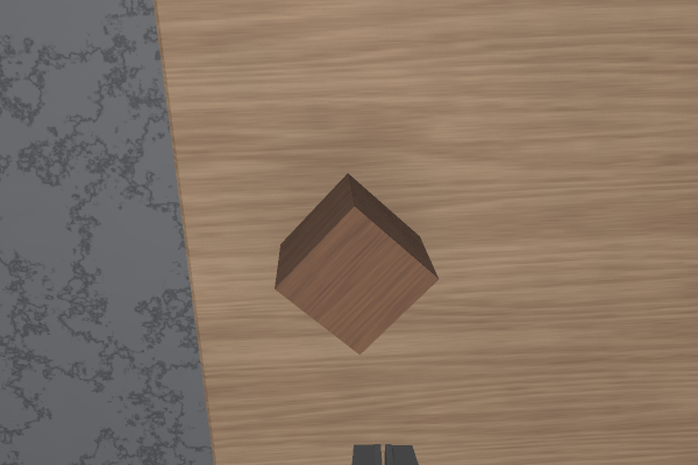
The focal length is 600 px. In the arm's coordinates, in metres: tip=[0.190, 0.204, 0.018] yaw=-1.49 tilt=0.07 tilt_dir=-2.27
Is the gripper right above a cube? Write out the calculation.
Cube: pixel (354, 265)
Spot straight below the gripper: (352, 254)
Error right in the image ≈ 0.001 m
Error up in the image ≈ -0.005 m
Image right, in the arm's axes = (cos(yaw), sin(yaw)) = (cos(-1.49), sin(-1.49)) = (0.081, -0.997)
Image up, in the arm's axes = (-sin(yaw), cos(yaw)) = (0.997, 0.081)
Move = error right * image right + error up * image up = 0.001 * (0.081, -0.997) + (-0.005) * (0.997, 0.081) = (-0.005, -0.001) m
New position = tip + move = (0.190, 0.204) + (-0.005, -0.001) = (0.185, 0.203) m
Distance to move = sqrt((-0.005)^2 + (-0.001)^2) = 0.005 m
Lined up (within 0.02 m)? 0.005 < 0.02, so yes
